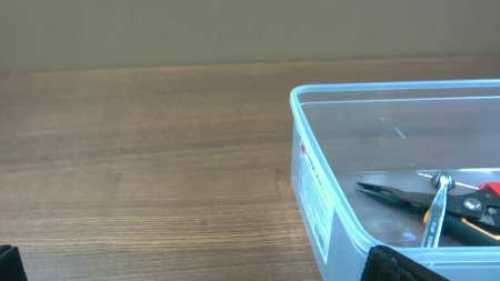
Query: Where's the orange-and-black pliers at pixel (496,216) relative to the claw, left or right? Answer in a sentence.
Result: Compared with the jaws, the orange-and-black pliers at pixel (496,216) are off to the right.
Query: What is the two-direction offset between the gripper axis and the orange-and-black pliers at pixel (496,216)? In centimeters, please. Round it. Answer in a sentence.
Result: To center the orange-and-black pliers at pixel (496,216) on the tool axis, the gripper moves 24cm to the right and 11cm down.
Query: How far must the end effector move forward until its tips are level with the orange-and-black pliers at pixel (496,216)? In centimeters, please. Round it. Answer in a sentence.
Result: The along-axis distance from the fingertips to the orange-and-black pliers at pixel (496,216) works out to 15cm.
